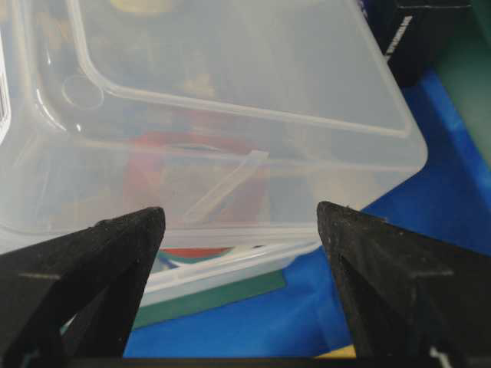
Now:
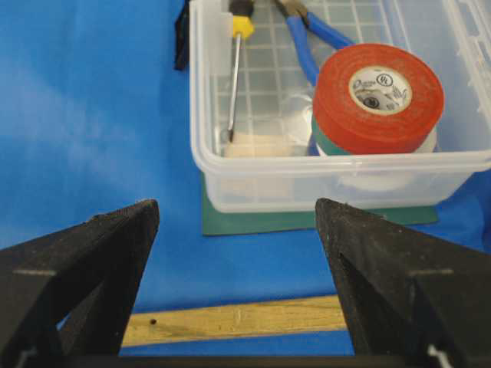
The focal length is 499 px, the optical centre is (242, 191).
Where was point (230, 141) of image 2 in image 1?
hidden
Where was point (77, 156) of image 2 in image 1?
out of view
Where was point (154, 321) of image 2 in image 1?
out of view
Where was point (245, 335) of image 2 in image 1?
out of view
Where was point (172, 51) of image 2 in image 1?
out of view
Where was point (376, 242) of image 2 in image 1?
on the gripper
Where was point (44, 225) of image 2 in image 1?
out of view
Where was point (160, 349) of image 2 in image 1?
out of view
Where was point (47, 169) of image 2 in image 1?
out of view
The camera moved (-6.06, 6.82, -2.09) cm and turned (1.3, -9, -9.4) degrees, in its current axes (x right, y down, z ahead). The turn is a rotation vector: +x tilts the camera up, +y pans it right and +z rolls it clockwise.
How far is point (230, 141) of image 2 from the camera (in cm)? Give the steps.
Same point in image 1: hidden, so can't triangulate
Estimated depth ≈ 36.3 cm
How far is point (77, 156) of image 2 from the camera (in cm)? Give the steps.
Same point in image 1: out of view, so can't triangulate
Estimated depth ≈ 35.5 cm
